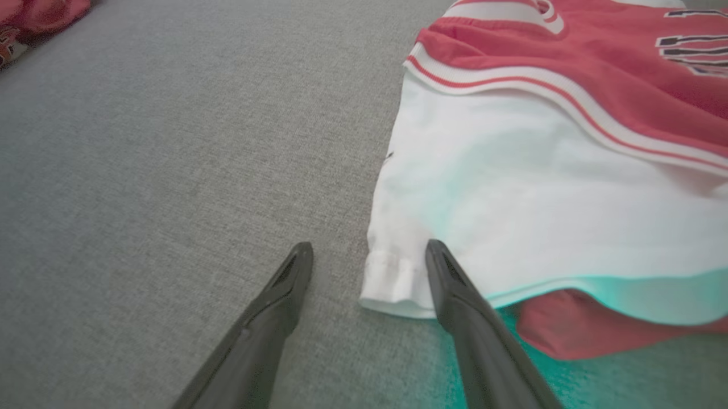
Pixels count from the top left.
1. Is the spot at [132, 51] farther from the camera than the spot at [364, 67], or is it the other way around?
spot at [132, 51]
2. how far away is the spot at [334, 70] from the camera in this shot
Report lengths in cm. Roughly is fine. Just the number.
16
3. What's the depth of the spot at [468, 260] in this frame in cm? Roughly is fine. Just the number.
10
